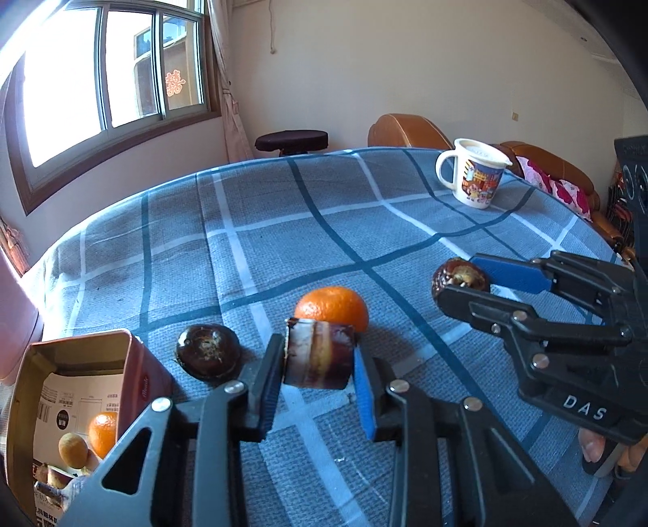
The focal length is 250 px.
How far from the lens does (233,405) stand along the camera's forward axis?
7.0cm

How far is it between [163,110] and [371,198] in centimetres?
168.9

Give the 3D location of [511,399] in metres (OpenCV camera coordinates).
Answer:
(0.135, 0.085, 0.116)

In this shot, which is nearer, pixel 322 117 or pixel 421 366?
pixel 421 366

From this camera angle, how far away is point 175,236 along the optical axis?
0.808ft

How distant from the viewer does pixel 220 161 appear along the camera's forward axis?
1.921 metres

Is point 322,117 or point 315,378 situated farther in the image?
point 322,117

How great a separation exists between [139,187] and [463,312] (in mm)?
1513

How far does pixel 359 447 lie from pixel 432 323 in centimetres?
10.6

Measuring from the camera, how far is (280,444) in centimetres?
11.3

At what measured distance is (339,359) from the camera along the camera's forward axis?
103mm

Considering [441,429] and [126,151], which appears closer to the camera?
[441,429]

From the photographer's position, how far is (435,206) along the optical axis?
13.13 inches

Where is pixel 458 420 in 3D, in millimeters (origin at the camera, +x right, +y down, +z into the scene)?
(46, 46, 60)

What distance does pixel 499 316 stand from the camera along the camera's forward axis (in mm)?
89

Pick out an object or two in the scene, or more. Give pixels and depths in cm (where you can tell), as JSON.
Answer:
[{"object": "open red box", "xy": [81, 389]}, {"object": "orange", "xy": [332, 305], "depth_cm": 14.9}, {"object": "whole dark fruit", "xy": [207, 350], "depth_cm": 13.4}, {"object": "cut dark brown fruit", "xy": [318, 352], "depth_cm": 10.3}]

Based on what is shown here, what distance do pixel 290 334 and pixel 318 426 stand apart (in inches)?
2.46

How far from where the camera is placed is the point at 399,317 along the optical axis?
0.583ft
